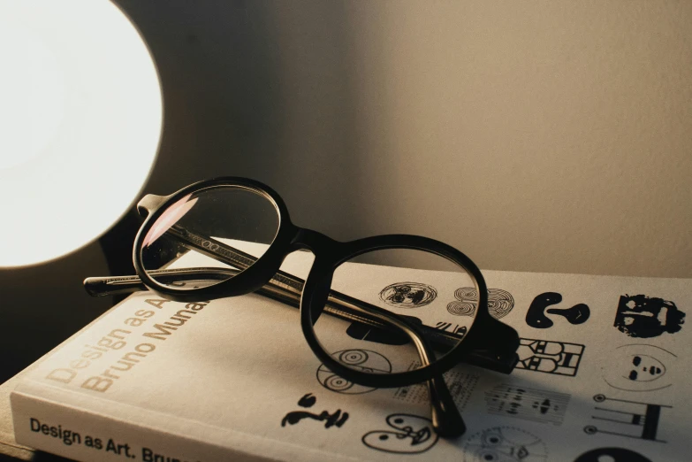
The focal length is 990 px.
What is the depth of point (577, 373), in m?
0.276
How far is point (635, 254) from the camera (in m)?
0.375
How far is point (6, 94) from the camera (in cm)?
32.4
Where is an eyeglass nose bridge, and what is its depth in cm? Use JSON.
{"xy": [316, 243], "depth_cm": 29.3}
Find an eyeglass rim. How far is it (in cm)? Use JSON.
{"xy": [242, 277], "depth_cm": 28.5}
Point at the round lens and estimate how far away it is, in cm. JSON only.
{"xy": [397, 296], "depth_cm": 32.7}
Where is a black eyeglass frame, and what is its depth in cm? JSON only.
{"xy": [321, 283], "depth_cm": 29.1}
